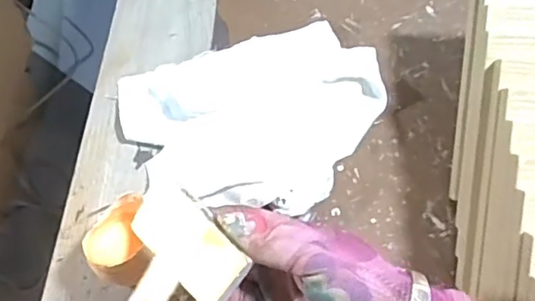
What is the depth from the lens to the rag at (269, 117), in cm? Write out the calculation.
Edges: (118, 103), (387, 103)
Actual span parallel to the image plane ≈ 24.2 cm
Apparent span = 387 - 118 = 269 px
Focal length ≈ 580 px
Depth = focal length · actual span / apparent span = 580 · 24.2 / 269 = 52.2 cm
